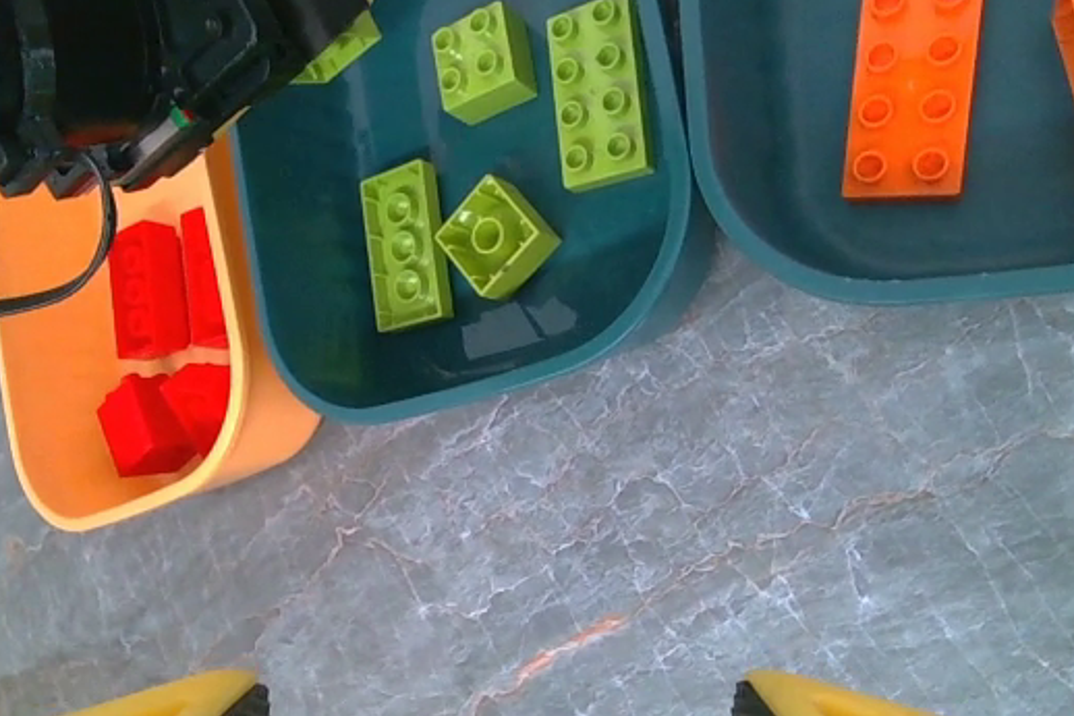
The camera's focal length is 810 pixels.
Query: Trimming a strip off just one side edge, which side, left or right, would you crop to cut out the orange lego near (913, 86) but keep the green square brick near (498, 241)?
Result: right
Query: In a horizontally flipped copy of this photo, which side of the orange lego near (913, 86) would the green square brick near (498, 241) be on: left or right?
Result: right
